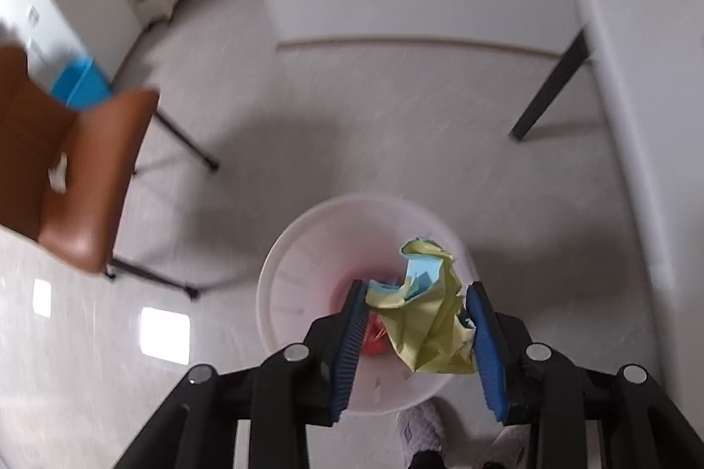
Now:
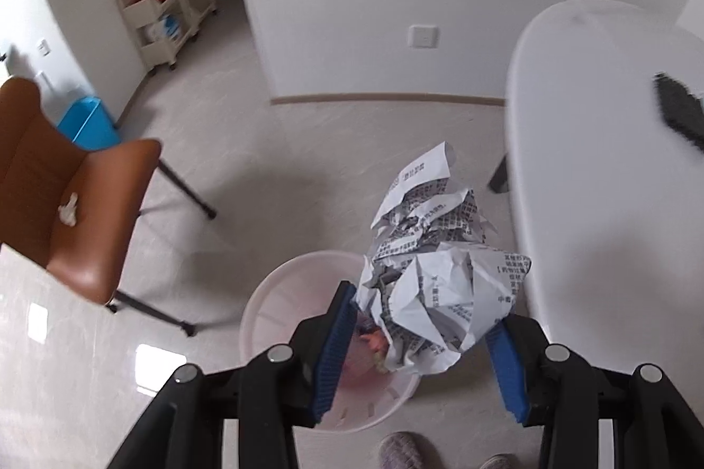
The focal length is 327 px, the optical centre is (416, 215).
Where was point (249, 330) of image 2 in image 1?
[266, 294]
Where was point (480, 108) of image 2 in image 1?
[501, 54]
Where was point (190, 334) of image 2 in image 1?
[194, 298]
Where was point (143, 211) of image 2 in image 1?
[139, 169]
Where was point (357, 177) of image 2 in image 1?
[371, 122]
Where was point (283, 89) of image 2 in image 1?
[291, 32]
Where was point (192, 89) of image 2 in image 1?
[192, 40]
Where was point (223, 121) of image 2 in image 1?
[225, 70]
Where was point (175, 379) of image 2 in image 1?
on the gripper
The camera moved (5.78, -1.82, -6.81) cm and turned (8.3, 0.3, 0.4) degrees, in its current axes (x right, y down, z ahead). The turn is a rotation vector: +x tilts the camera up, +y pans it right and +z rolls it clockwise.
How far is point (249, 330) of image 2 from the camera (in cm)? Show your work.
Same point in image 1: (266, 294)
Lens distortion: too large to triangulate
Estimated depth ≈ 40.0 cm
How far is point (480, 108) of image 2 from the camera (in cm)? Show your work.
Same point in image 1: (501, 54)
Lens distortion: too large to triangulate
Estimated depth ≈ 137.9 cm
